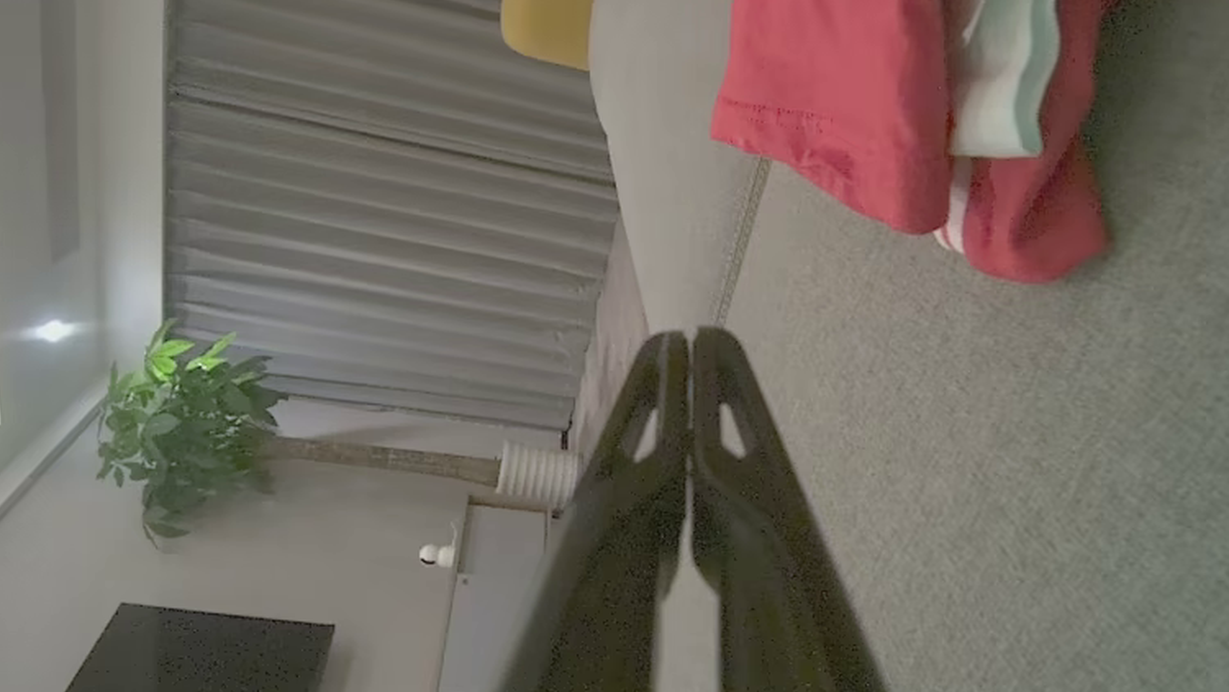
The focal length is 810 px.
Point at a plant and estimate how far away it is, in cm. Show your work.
Position in the image: (190, 409)
Opposite edges: (173, 536), (203, 352)
Size in the image = √((203 - 173)² + (536 - 352)²) = 186 px
Real size ≈ 74.5 cm
Depth = focal length · real size / size in the image = 810 · 74.5 / 186 = 324.4 cm
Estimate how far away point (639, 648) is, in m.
0.066
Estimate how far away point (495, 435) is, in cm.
424.0
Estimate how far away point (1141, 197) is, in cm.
16.5
